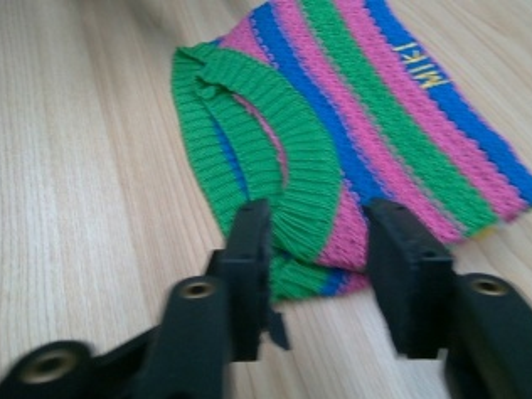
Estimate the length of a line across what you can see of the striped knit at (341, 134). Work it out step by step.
Real span ≈ 12.6 cm
Endpoints: (209, 201), (450, 80)
Span in pixels = √((450 - 209)² + (201 - 80)²) = 270 px
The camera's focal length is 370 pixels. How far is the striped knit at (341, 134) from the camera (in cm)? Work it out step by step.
Distance = focal length × real span / span in pixels = 370 × 12.6 / 270 = 17.3 cm
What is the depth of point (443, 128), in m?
0.16
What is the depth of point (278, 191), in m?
0.16
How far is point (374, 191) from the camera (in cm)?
15.4
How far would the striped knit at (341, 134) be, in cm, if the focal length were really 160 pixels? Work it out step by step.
Distance = focal length × real span / span in pixels = 160 × 12.6 / 270 = 7.5 cm
